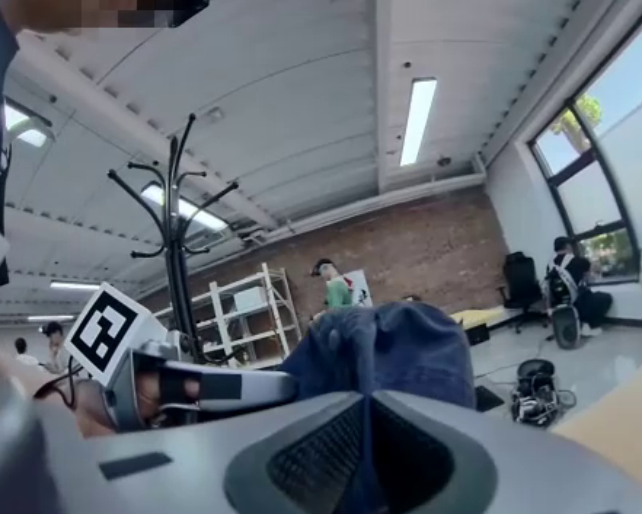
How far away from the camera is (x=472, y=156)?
3.00 metres

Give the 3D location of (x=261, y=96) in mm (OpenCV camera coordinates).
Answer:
(-541, -1334, 1696)

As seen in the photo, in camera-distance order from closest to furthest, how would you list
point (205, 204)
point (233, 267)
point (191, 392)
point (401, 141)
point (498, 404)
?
point (191, 392) → point (205, 204) → point (498, 404) → point (401, 141) → point (233, 267)

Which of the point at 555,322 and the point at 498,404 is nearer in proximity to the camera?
the point at 498,404

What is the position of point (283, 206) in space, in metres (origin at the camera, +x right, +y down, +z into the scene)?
(-0.616, -0.818, 3.603)

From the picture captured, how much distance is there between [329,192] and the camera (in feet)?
11.62

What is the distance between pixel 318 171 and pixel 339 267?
5.003ft

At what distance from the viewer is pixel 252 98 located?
1.69 metres

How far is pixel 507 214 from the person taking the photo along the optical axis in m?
2.77

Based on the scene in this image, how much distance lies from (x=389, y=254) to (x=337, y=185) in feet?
4.46

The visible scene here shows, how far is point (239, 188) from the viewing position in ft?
9.40

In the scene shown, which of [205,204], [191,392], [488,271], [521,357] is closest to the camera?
[191,392]

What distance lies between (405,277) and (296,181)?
2.17 meters

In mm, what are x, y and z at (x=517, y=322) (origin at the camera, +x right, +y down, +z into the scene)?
(2910, 932, 2374)

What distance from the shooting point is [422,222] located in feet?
11.11

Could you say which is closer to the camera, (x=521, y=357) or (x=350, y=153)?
(x=521, y=357)

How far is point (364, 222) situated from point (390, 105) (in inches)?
76.09

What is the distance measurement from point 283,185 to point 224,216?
1.03m

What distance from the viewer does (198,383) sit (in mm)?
138

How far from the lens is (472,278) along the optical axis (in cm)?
299.7

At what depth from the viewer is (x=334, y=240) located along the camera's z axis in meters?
3.71

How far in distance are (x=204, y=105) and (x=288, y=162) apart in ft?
3.83

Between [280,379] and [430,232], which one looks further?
[430,232]
